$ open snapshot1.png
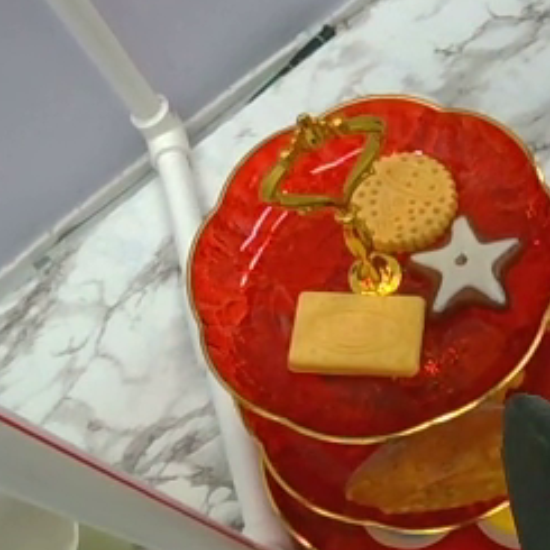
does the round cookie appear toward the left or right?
Right.
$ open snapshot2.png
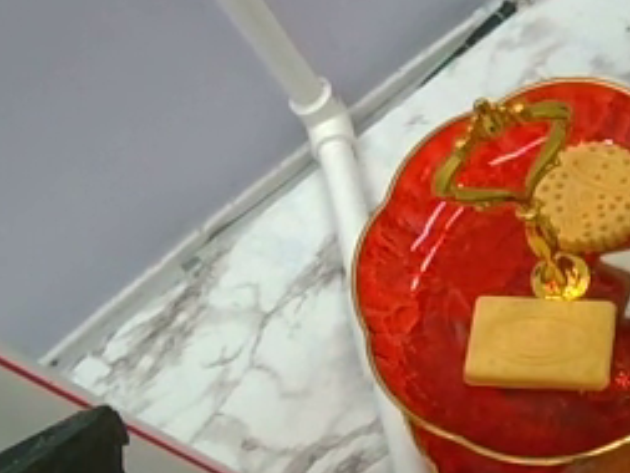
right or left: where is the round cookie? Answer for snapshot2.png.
Right.
